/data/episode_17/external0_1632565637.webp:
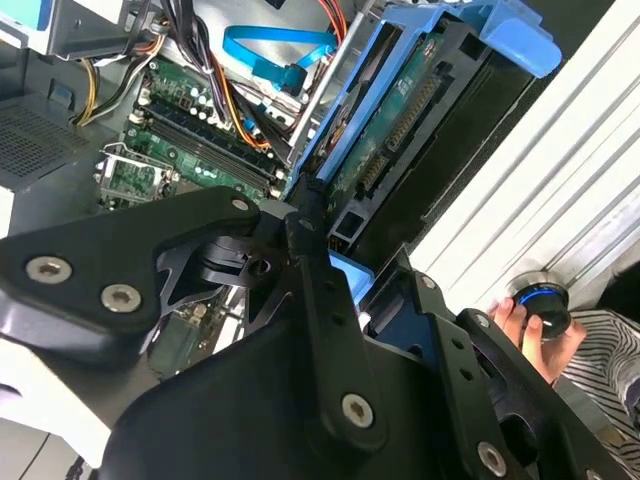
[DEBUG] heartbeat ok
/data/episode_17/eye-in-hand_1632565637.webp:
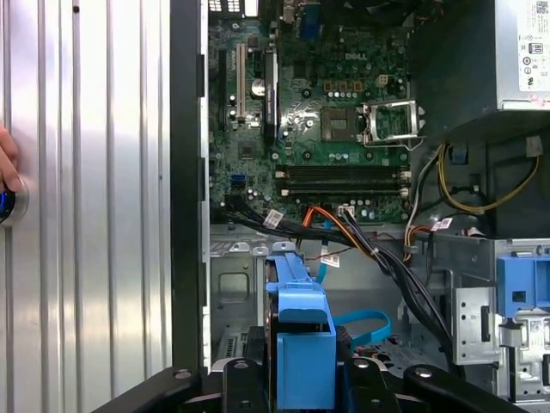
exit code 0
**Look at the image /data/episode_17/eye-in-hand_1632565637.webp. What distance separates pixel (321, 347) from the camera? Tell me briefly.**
Estimated at 11.9 cm.

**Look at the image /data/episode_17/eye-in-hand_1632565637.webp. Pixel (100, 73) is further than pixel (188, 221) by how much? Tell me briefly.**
By about 17.1 cm.

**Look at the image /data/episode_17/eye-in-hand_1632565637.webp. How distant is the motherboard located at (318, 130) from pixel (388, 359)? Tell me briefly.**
About 27.2 cm, straight-line.

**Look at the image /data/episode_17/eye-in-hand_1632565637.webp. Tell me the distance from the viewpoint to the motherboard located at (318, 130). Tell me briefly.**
Roughly 40.8 cm.

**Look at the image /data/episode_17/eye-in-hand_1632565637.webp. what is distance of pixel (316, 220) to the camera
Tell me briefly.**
37.9 cm from the camera.

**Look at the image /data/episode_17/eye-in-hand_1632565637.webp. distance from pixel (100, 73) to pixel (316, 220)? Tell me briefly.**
About 31.6 cm apart.

